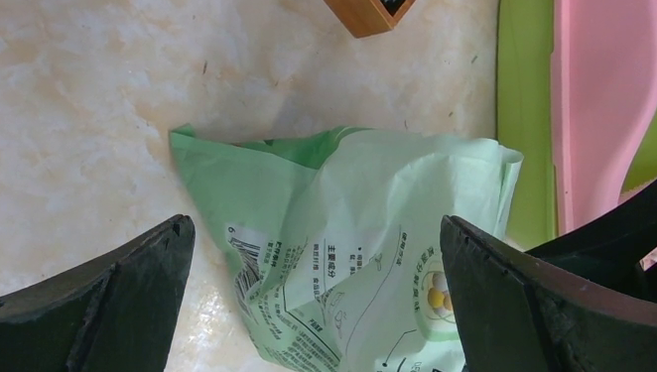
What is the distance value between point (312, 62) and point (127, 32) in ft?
0.449

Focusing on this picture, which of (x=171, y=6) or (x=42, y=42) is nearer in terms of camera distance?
(x=42, y=42)

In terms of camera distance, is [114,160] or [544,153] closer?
[114,160]

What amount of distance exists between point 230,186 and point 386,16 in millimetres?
168

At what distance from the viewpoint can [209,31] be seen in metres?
0.294

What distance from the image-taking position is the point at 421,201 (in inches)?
8.37

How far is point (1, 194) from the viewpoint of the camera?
245 mm

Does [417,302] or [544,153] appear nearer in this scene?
[417,302]

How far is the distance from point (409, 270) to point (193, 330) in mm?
188

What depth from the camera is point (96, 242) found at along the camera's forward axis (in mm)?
277

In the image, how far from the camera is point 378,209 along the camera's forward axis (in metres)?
0.224

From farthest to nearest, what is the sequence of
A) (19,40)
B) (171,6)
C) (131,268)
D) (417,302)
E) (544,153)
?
(544,153) → (171,6) → (19,40) → (417,302) → (131,268)

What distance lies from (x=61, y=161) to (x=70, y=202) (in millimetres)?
27

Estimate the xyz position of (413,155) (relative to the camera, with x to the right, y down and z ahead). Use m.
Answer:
(0.042, -0.015, 0.212)

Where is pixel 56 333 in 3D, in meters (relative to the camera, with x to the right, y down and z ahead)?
(-0.046, 0.025, 0.071)

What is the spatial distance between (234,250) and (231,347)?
0.329 ft

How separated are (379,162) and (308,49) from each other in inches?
5.97

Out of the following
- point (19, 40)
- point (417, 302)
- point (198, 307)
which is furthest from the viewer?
point (198, 307)

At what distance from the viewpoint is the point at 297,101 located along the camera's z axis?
1.110 feet

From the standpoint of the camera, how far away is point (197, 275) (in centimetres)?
31.7

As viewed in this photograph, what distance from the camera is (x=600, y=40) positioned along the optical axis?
1.154 feet

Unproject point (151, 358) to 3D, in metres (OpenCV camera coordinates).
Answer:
(-0.047, 0.046, 0.112)

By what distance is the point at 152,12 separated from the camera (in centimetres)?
27.3
